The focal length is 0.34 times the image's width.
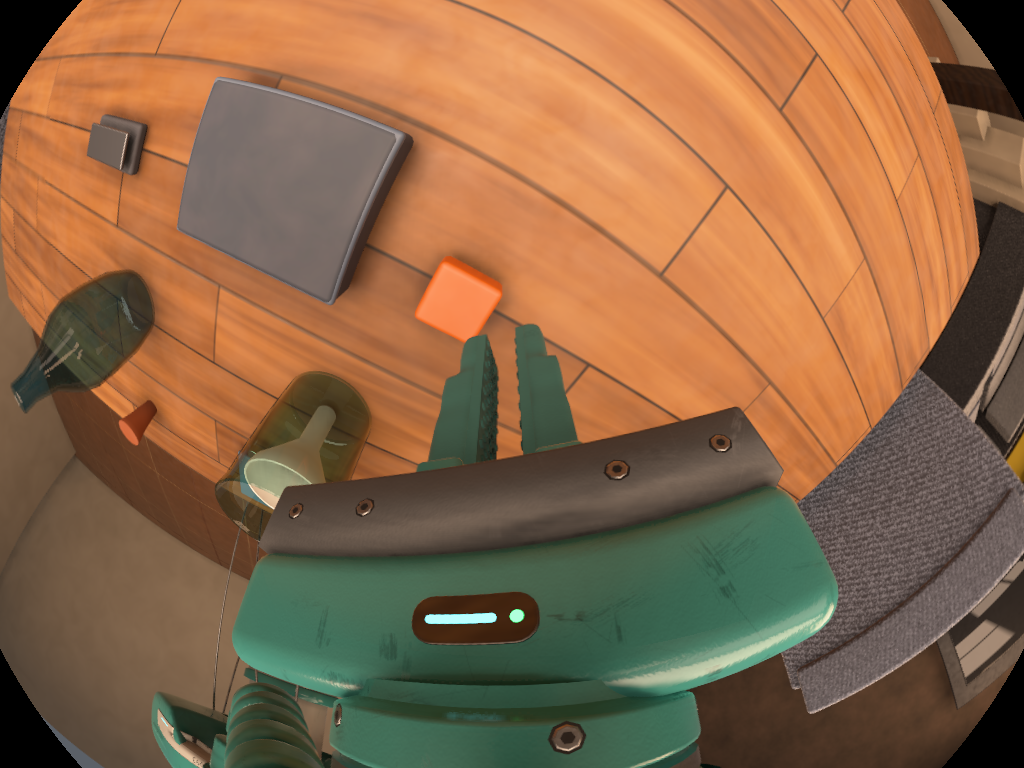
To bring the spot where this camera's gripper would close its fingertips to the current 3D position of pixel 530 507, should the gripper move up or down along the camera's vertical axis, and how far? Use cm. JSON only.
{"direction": "down", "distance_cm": 3.6}

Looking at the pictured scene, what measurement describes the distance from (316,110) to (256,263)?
0.354ft

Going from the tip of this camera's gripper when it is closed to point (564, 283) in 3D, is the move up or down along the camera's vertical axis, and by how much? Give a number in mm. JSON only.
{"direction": "up", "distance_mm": 56}

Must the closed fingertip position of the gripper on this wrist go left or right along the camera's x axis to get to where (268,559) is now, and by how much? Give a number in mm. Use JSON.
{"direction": "left", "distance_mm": 50}

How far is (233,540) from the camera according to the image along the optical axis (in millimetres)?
2041

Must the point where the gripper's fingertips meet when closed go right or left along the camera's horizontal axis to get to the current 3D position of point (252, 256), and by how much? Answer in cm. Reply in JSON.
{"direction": "left", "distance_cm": 17.2}

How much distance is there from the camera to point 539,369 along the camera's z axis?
0.370 ft

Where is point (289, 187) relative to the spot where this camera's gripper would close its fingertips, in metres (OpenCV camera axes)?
(-0.132, -0.104, 0.004)

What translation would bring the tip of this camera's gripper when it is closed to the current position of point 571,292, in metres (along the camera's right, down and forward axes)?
(0.045, -0.050, 0.088)

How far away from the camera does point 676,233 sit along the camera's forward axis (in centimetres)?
21.3

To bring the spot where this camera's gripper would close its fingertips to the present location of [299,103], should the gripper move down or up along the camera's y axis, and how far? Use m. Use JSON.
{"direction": "up", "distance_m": 0.147}

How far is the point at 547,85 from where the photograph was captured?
15.8 cm

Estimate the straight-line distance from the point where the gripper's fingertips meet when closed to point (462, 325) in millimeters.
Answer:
82

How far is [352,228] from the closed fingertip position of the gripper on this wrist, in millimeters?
122

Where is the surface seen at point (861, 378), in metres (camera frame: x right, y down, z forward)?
(0.458, -0.007, 0.290)

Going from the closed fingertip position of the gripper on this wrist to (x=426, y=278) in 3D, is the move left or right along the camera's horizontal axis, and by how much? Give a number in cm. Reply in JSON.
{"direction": "left", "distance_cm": 5.7}

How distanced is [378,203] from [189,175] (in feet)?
0.509

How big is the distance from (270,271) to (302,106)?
0.110 metres

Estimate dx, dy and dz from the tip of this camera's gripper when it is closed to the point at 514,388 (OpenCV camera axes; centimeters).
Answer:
(0.5, 1.9, 13.3)

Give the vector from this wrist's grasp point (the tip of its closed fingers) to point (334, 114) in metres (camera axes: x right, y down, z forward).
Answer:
(-0.097, -0.136, -0.017)
